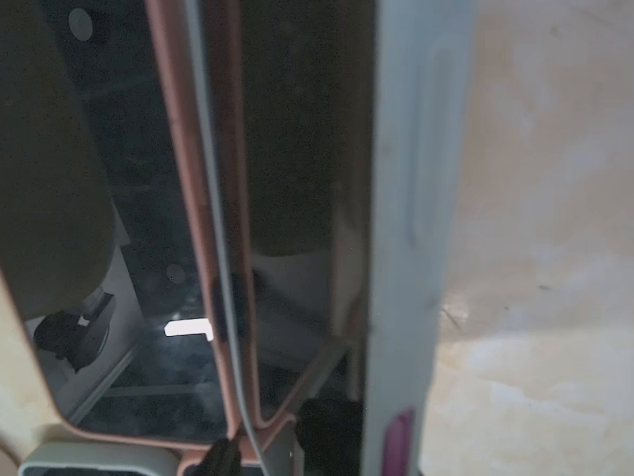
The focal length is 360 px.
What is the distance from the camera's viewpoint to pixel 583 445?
0.118 metres

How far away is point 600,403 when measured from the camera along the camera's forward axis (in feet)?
0.366

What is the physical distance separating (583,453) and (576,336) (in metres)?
0.043

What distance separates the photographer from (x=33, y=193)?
101mm

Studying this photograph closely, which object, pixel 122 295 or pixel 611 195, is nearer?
pixel 611 195

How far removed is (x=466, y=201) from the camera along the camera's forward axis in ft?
0.313

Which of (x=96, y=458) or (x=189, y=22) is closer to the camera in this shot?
(x=189, y=22)

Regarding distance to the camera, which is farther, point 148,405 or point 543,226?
point 148,405

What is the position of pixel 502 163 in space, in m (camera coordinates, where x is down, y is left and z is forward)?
(-0.017, -0.046, 0.090)

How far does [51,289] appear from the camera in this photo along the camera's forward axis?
11.3 centimetres

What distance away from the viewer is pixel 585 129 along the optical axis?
8.5cm

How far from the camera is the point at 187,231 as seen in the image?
99mm

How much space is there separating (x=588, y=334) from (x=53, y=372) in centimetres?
17.3

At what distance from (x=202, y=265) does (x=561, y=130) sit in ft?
0.309

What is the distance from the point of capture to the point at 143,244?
0.103m

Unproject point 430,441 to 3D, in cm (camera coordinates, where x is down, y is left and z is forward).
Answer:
(6.6, -3.9, 12.7)

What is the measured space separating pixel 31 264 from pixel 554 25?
0.500 ft

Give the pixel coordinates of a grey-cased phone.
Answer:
(410, 173)
